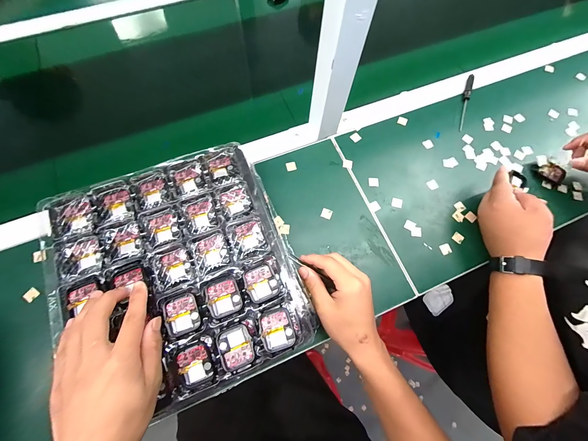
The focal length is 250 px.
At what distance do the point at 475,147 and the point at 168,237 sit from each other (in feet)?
1.758

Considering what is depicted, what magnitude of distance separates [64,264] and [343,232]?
14.64 inches

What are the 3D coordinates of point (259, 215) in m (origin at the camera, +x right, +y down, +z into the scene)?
(-0.047, -0.007, 0.339)

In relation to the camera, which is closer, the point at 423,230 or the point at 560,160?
the point at 423,230

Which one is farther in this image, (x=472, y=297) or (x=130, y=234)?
(x=472, y=297)

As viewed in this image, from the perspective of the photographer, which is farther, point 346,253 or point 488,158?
point 488,158

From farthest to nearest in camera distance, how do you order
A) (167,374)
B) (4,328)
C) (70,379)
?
(4,328) > (167,374) > (70,379)

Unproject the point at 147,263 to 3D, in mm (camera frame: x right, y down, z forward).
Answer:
(-181, 53, 311)

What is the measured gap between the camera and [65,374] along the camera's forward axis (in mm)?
228

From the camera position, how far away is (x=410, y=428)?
298mm

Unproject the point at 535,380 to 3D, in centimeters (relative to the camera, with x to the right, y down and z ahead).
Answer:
(28.5, 18.9, 29.6)

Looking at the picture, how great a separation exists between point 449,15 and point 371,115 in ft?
5.237

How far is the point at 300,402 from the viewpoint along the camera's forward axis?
46.1 centimetres

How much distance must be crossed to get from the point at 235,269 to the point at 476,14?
1967 mm

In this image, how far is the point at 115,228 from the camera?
1.063 ft

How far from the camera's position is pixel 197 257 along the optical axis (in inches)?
12.43

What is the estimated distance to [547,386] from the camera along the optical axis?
0.944 ft

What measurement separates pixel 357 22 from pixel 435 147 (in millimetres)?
277

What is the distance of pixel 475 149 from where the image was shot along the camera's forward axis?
45.9 centimetres

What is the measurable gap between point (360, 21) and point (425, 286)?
35.5 centimetres

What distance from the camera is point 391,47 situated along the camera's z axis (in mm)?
1700

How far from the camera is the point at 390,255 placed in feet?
1.278

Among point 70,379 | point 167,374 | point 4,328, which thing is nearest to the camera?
point 70,379
